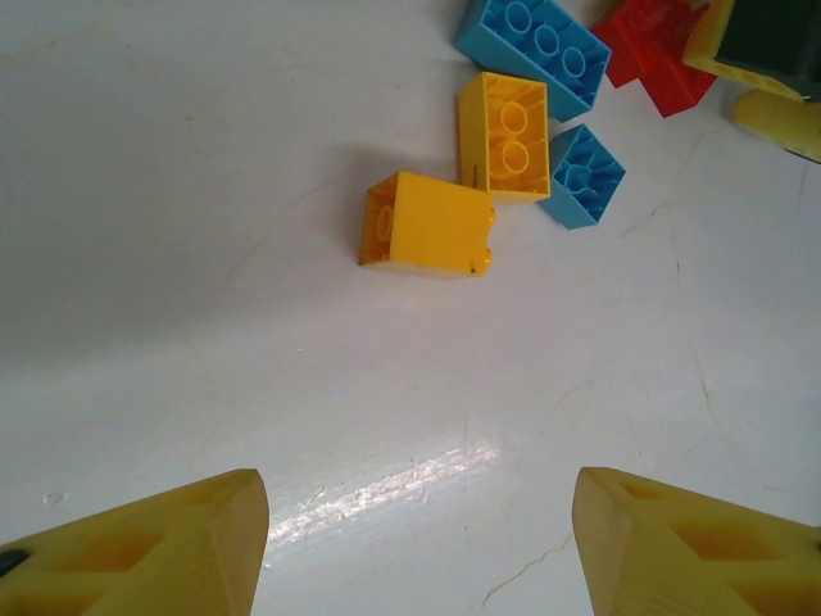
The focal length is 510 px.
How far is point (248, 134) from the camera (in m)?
0.181
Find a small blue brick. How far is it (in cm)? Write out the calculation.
Pixel: (584, 173)
Edges: (553, 219), (597, 140)
Span in the image = sqrt((597 - 553)**2 + (219 - 140)**2) = 90 px
Physical span ~ 3.9 cm
Depth = focal length * physical span / span in the image = 510 * 3.9 / 90 = 22.1 cm
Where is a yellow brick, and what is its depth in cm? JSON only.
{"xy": [429, 226], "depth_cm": 17.8}
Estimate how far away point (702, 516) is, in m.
0.071
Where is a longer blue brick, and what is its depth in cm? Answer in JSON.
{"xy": [534, 45], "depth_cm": 20.8}
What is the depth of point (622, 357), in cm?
26.1
